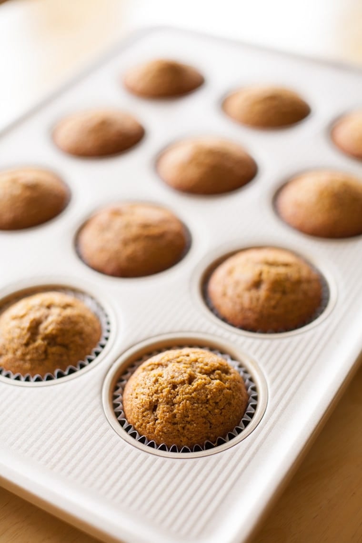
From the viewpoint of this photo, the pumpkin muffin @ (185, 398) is 44.8 centimetres away.
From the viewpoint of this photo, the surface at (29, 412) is 44.8 centimetres away.
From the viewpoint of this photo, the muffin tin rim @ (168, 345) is 48.5 centimetres away.
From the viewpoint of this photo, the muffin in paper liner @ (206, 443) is 44.2 centimetres away.
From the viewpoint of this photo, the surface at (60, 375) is 47.4 centimetres away.
